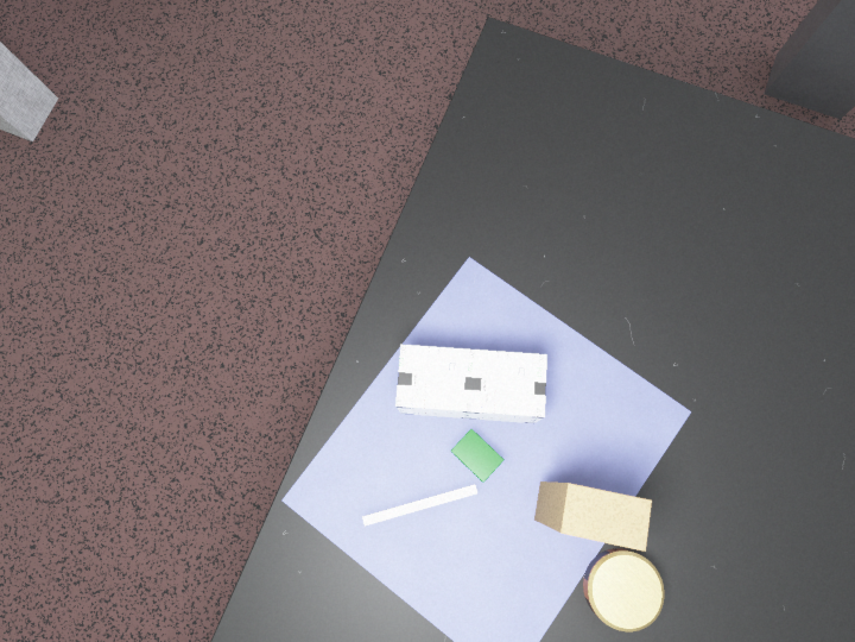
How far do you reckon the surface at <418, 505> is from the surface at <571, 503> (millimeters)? about 234 millimetres
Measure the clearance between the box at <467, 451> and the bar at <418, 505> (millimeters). about 8 millimetres
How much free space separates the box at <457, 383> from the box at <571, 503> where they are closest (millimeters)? about 70 millimetres
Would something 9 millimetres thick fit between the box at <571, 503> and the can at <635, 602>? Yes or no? yes
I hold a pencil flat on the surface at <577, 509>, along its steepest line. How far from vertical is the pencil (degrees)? about 90 degrees
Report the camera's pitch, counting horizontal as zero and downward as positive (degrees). about 77 degrees
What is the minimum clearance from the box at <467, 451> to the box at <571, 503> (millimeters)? about 50 millimetres
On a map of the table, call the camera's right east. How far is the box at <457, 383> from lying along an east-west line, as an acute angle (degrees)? about 4 degrees
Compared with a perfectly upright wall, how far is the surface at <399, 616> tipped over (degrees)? about 90 degrees
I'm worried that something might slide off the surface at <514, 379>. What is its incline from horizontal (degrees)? about 0 degrees
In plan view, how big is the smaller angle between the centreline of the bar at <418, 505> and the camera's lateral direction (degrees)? about 15 degrees
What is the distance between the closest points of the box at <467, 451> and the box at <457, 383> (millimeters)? about 13 millimetres
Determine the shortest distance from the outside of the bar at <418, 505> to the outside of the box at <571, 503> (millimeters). about 72 millimetres
